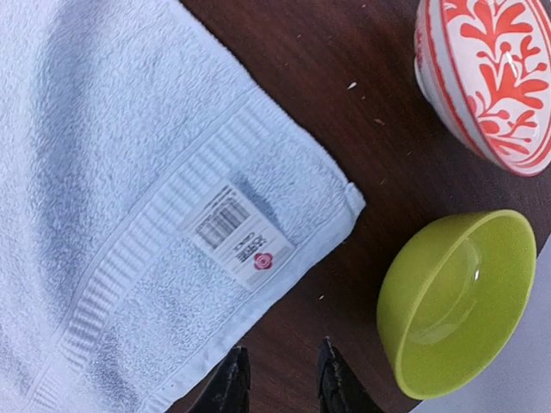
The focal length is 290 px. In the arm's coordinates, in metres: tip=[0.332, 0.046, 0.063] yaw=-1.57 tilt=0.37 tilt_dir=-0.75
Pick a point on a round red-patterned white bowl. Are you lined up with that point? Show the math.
Round red-patterned white bowl: at (483, 60)
Where the gripper would land: (257, 298)
Offset right in the picture: about 0.139 m
Offset up in the picture: about 0.134 m
Picture right, in the arm's axes = (cos(yaw), sin(yaw)) = (cos(-1.57), sin(-1.57)) = (0.001, -1.000)
Picture up, in the arm's axes = (-sin(yaw), cos(yaw)) = (1.000, 0.001)
Move = offset right * picture right + offset up * picture up = 0.139 * (0.001, -1.000) + 0.134 * (1.000, 0.001) = (0.134, -0.139) m
New position = tip + move = (0.332, 0.046) + (0.134, -0.139) = (0.466, -0.093) m
Distance to move = sqrt(0.134^2 + (-0.139)^2) = 0.193 m
Lined up (within 0.02 m)? 0.193 >= 0.02, so no
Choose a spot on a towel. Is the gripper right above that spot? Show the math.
Towel: at (131, 114)
Where the gripper would land: (257, 298)
Offset right in the picture: about -0.055 m
Offset up in the picture: about 0.092 m
Picture right, in the arm's axes = (cos(yaw), sin(yaw)) = (cos(-1.57), sin(-1.57)) = (0.001, -1.000)
Picture up, in the arm's axes = (-sin(yaw), cos(yaw)) = (1.000, 0.001)
Move = offset right * picture right + offset up * picture up = -0.055 * (0.001, -1.000) + 0.092 * (1.000, 0.001) = (0.092, 0.055) m
New position = tip + move = (0.332, 0.046) + (0.092, 0.055) = (0.424, 0.101) m
Distance to move = sqrt(0.092^2 + 0.055^2) = 0.107 m
Lined up (within 0.02 m)? 0.107 >= 0.02, so no
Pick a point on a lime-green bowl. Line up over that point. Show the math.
Lime-green bowl: at (454, 296)
Where the gripper would land: (257, 298)
Offset right in the picture: about 0.129 m
Offset up in the picture: about -0.020 m
Picture right, in the arm's axes = (cos(yaw), sin(yaw)) = (cos(-1.57), sin(-1.57)) = (0.001, -1.000)
Picture up, in the arm's axes = (-sin(yaw), cos(yaw)) = (1.000, 0.001)
Move = offset right * picture right + offset up * picture up = 0.129 * (0.001, -1.000) + (-0.020) * (1.000, 0.001) = (-0.020, -0.129) m
New position = tip + move = (0.332, 0.046) + (-0.020, -0.129) = (0.312, -0.083) m
Distance to move = sqrt((-0.020)^2 + (-0.129)^2) = 0.131 m
Lined up to begin with (within 0.02 m)? 0.131 >= 0.02, so no
